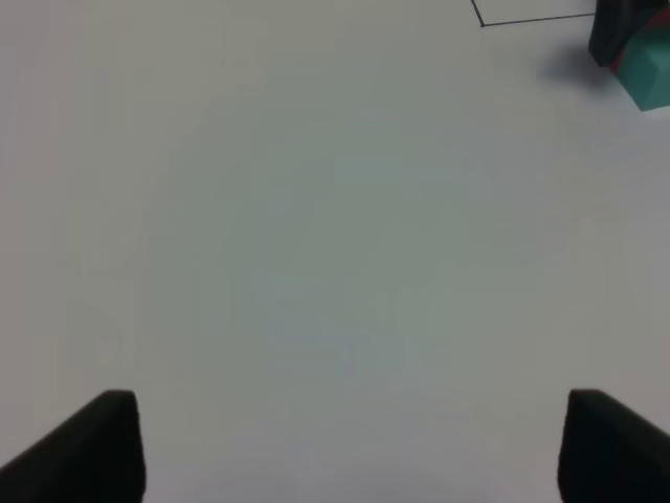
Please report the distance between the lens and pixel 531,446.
Approximately 12in
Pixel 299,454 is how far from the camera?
Approximately 12in
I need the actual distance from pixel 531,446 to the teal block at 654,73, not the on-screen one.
Approximately 10in
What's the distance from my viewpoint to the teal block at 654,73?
Approximately 16in
